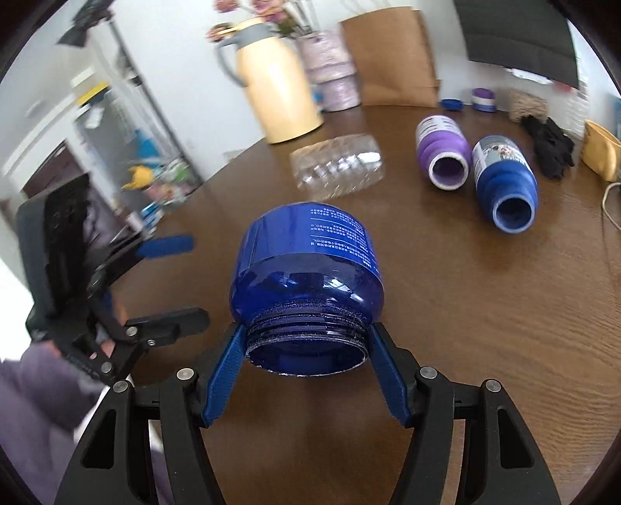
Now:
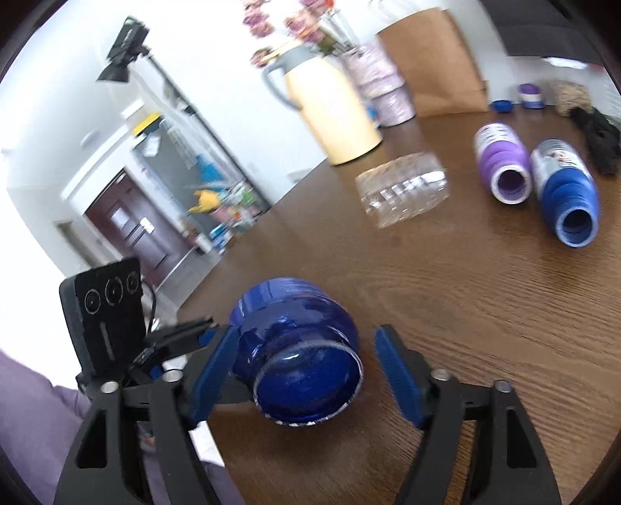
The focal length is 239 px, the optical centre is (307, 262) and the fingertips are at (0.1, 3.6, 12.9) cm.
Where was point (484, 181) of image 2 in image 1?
[422, 167]
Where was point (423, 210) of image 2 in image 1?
[356, 188]
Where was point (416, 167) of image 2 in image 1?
[353, 147]
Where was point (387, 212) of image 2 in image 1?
[319, 189]
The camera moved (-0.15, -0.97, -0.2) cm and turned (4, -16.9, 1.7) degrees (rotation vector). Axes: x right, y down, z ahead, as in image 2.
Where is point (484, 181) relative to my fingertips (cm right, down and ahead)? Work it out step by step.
Same point in image 1: (422, 167)
Lens distortion: too large to triangulate
Depth ~ 17.8 cm
Right of the camera ~ 17.6 cm
Down from the camera ~ -8.0 cm
Offset = (right, down, depth) - fingertips = (17.6, -8.0, 17.8) - (0.1, 3.6, 12.9) = (17.5, -11.6, 4.9) cm
Is that point where the fingertips would close? no
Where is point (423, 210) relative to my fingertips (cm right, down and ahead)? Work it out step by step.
Same point in image 1: (356, 188)
Lens distortion: too large to triangulate
Depth ~ 22.9 cm
Right of the camera ~ 12.4 cm
Down from the camera ~ -5.6 cm
Offset = (right, down, depth) - fingertips = (12.4, -5.6, 22.9) - (0.1, 3.6, 12.9) = (12.3, -9.2, 10.0) cm
Is that point where the fingertips would close? no
